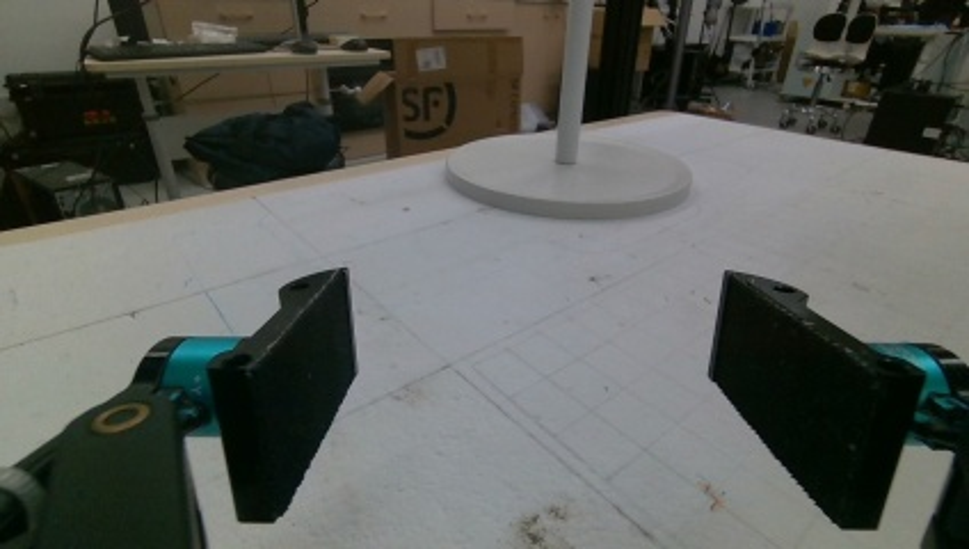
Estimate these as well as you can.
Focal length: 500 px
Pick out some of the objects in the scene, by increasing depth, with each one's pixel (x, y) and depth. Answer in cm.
white desk: [519, 378]; 20.5 cm
white round base stand: [513, 172]; 41.2 cm
dark fabric bag: [241, 152]; 108.8 cm
white desk: [140, 69]; 121.5 cm
black computer tower: [53, 191]; 128.3 cm
computer keyboard: [138, 51]; 129.8 cm
cardboard box: [439, 92]; 191.2 cm
wooden drawer cabinet: [193, 88]; 208.0 cm
black computer tower: [913, 122]; 211.0 cm
wooden drawer cabinet: [540, 28]; 287.6 cm
white desk: [926, 33]; 287.9 cm
office chair: [839, 44]; 318.1 cm

